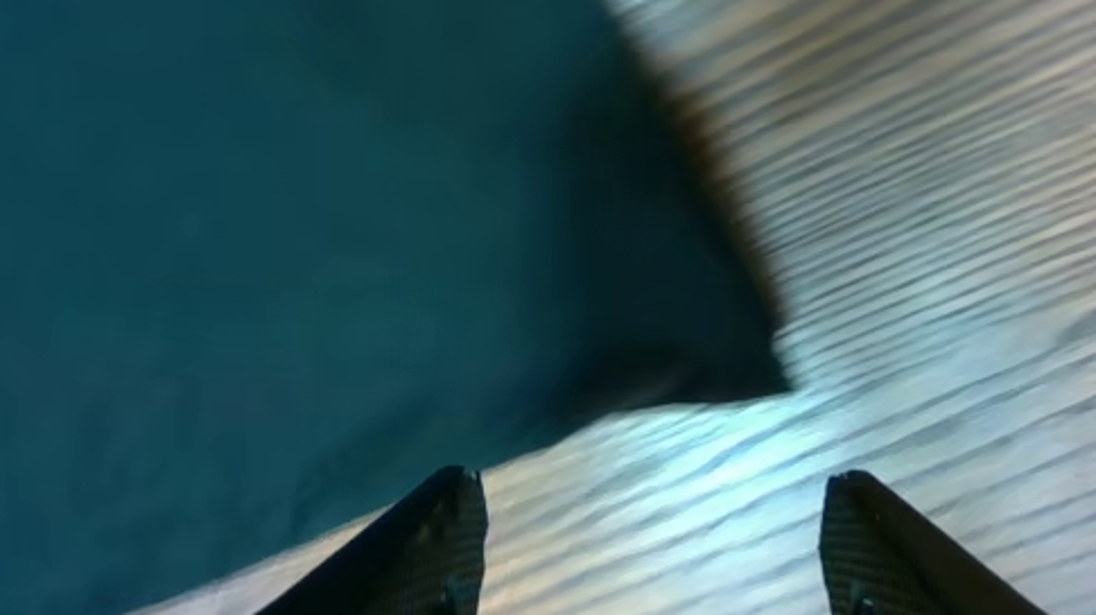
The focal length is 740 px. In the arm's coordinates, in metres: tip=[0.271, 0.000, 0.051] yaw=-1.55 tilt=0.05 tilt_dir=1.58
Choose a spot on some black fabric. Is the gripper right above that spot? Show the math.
Black fabric: at (333, 249)
Going straight down, the gripper lands at: (668, 284)
Gap right in the picture ~ -0.070 m
Gap up in the picture ~ 0.004 m
Picture right, in the arm's axes = (cos(yaw), sin(yaw)) = (cos(-1.55), sin(-1.55)) = (0.021, -1.000)
Picture up, in the arm's axes = (-sin(yaw), cos(yaw)) = (1.000, 0.021)
Move = gap right * picture right + gap up * picture up = -0.070 * (0.021, -1.000) + 0.004 * (1.000, 0.021) = (0.003, 0.070) m
Goal = tip + move = (0.271, 0.000) + (0.003, 0.070) = (0.274, 0.070) m
Length of the move = sqrt(0.003**2 + 0.070**2) = 0.070 m
Lined up (within 0.02 m)? 0.070 >= 0.02, so no
